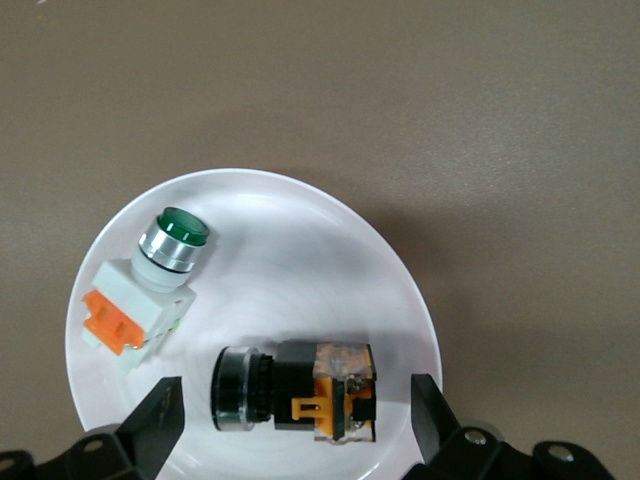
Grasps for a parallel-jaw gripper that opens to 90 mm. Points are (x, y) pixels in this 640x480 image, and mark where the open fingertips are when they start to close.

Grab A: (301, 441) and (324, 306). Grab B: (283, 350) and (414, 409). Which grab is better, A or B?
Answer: A

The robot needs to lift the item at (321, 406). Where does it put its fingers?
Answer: [[305, 313], [313, 438]]

